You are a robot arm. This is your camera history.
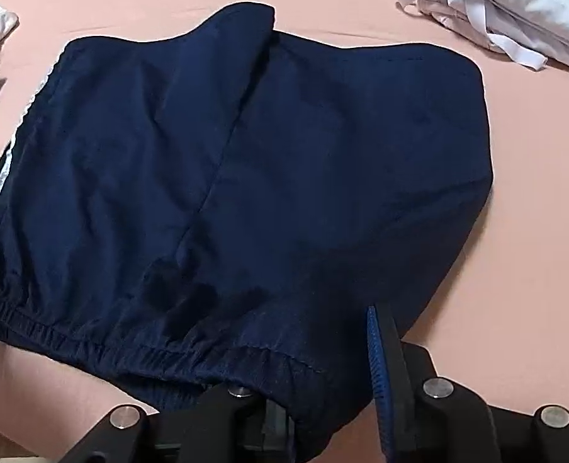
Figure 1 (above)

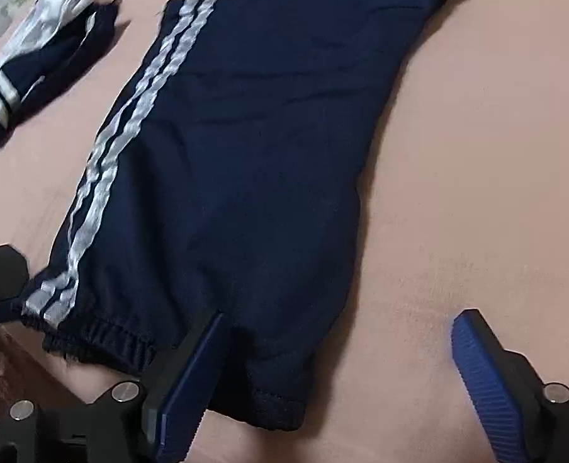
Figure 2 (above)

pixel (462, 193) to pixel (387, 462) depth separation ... 30 mm.
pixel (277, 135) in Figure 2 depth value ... 173 mm.
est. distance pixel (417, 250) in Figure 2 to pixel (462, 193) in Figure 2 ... 31 mm.
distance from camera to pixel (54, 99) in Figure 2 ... 333 mm.
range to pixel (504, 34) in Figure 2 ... 170 mm.
